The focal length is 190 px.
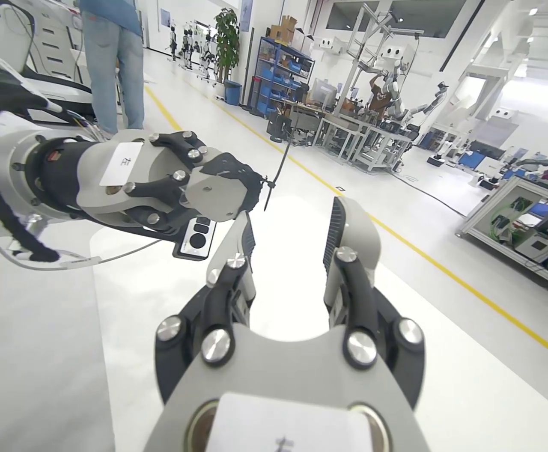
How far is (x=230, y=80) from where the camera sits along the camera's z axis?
4882 mm

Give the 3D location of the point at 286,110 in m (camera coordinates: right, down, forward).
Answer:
(-0.083, -2.063, 3.893)

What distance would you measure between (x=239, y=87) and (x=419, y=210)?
4859mm

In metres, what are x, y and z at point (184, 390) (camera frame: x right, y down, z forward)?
(-0.028, 0.047, 0.050)

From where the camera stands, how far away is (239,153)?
2653 mm

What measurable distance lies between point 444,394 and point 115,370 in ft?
1.651

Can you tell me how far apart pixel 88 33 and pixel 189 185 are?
2.372 metres

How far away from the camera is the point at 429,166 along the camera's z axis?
17.572 feet

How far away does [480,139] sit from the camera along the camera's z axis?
4.831m

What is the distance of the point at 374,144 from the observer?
3934 millimetres

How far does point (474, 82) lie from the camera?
4.558 meters

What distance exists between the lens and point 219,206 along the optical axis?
0.143 metres

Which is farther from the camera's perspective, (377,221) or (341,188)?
(341,188)

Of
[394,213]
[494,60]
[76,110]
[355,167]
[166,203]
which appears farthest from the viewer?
[494,60]

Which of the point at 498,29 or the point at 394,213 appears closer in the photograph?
the point at 394,213

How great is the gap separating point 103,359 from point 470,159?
24.276 feet

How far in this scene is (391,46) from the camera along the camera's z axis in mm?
3553

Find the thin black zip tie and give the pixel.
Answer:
(281, 164)
